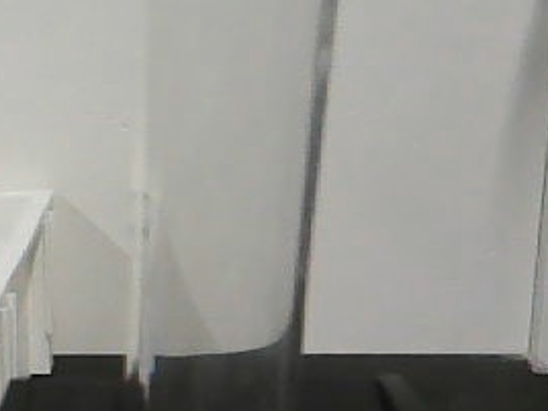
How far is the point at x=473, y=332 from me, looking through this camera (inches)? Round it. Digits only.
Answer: 27
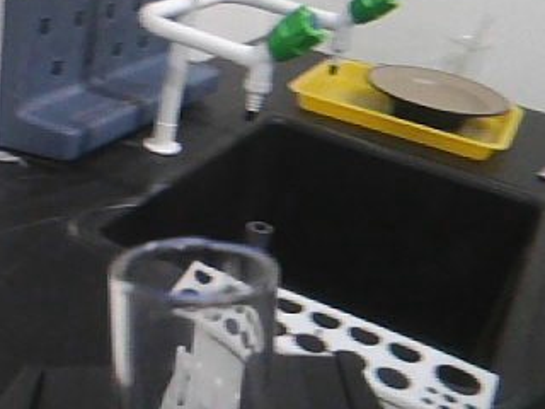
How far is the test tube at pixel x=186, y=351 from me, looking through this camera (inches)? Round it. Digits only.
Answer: 4
